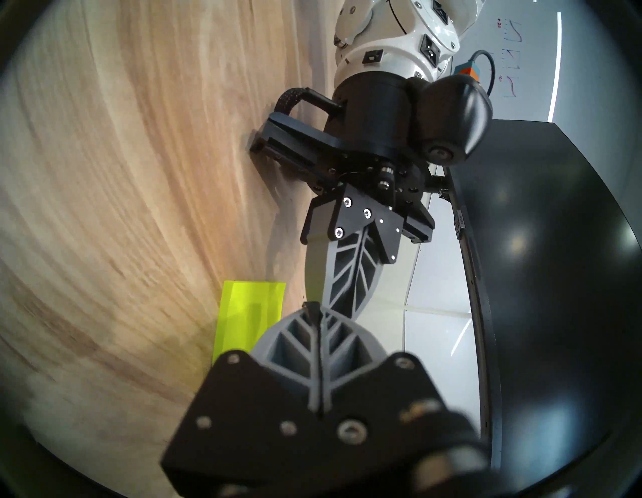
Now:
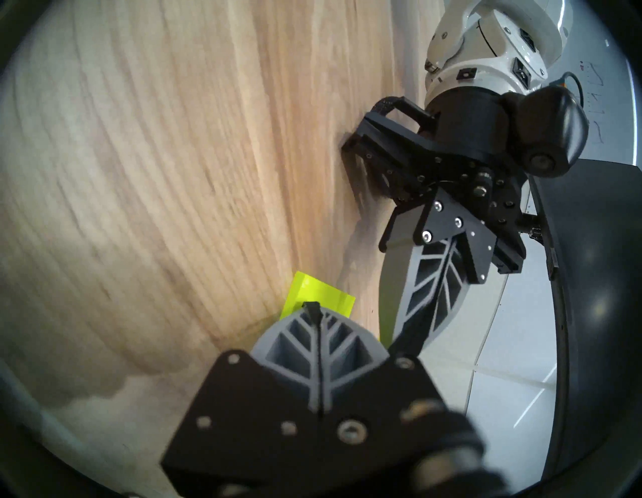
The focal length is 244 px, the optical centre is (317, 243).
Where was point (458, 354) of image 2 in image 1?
[390, 297]
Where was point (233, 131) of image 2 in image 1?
[132, 204]
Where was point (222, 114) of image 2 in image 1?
[117, 194]
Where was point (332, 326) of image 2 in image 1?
on the gripper
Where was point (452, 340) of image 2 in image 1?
[383, 286]
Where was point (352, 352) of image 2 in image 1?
on the gripper
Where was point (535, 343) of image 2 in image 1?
[457, 280]
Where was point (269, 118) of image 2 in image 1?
[166, 174]
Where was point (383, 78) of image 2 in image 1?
[287, 75]
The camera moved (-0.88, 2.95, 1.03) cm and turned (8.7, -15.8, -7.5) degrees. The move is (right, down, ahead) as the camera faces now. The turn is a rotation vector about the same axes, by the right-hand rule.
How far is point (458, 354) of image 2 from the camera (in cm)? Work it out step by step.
Match in image 1: (390, 297)
Lens distortion: too large to triangulate
Estimated depth ≈ 235.3 cm
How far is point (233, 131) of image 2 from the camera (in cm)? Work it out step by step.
Match in image 1: (132, 204)
Lens distortion: too large to triangulate
Estimated depth ≈ 7.6 cm
